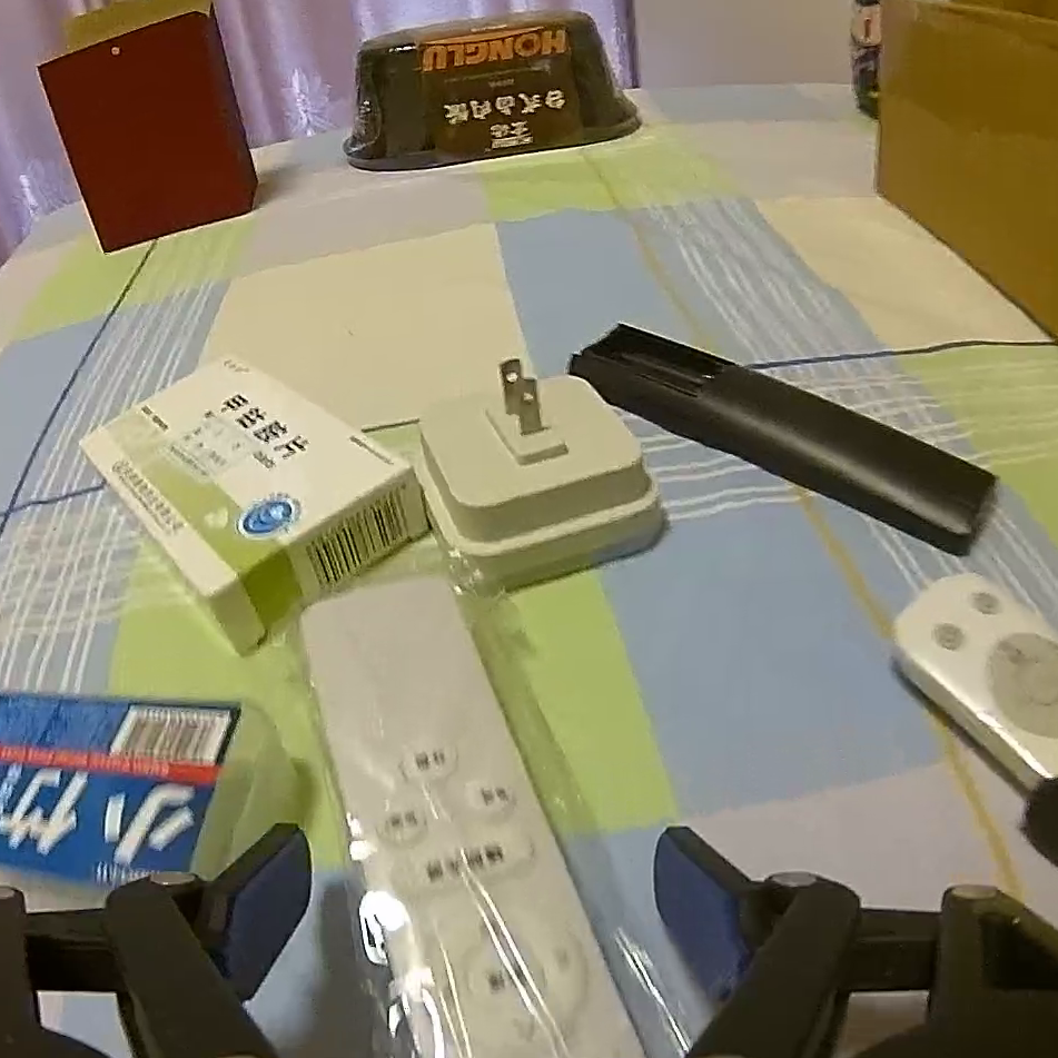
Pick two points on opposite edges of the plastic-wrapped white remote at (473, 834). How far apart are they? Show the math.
True span ≈ 3.8 cm
Edge pixels: (364, 879), (540, 807)
Apparent span = √((540 - 364)² + (879 - 807)²) = 190 px
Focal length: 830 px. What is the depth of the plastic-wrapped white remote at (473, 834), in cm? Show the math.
Depth = focal length · true span / apparent span = 830 · 3.8 / 190 = 16.6 cm
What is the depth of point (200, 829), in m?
0.15
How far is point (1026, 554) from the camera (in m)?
0.21
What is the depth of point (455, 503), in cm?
22.2
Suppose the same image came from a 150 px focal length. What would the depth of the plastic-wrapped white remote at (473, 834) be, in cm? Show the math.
Depth = focal length · true span / apparent span = 150 · 3.8 / 190 = 3.0 cm
